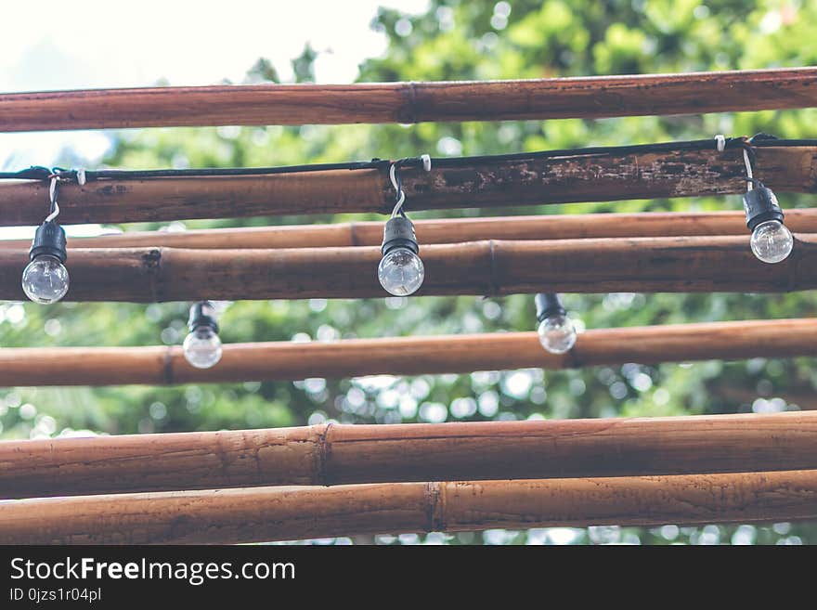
**Question:** The clear glass bulb located at (x=45, y=279) and pixel (x=603, y=446): distance? Give it in feet.
**Answer:** 1.9

**Question:** What's the distance from my viewpoint to pixel (x=498, y=263)? Give it in feet.
**Answer:** 4.4

**Question:** What's the distance to the clear glass bulb located at (x=45, y=279) from the camera position? Give it in feet.
**Answer:** 4.1

**Question:** Checking: how far is pixel (x=553, y=183) from my camera right now? Give it in feet.
**Answer:** 4.3

